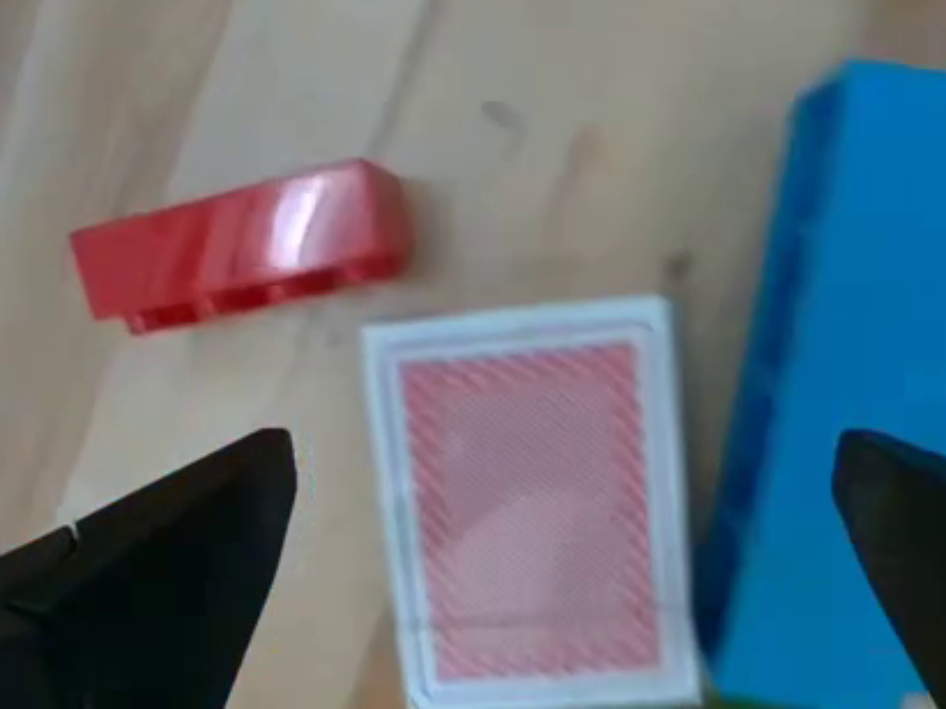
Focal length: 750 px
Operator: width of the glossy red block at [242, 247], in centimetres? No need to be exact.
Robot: 3 centimetres
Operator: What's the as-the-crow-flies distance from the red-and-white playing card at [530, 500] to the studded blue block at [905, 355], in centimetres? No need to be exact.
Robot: 8 centimetres
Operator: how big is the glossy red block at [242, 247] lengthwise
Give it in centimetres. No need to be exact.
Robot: 7 centimetres
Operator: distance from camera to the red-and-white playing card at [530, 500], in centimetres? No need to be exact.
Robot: 17 centimetres
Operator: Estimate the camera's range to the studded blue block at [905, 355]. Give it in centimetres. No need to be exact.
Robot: 15 centimetres
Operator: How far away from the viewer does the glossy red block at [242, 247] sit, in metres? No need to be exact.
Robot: 0.15 metres
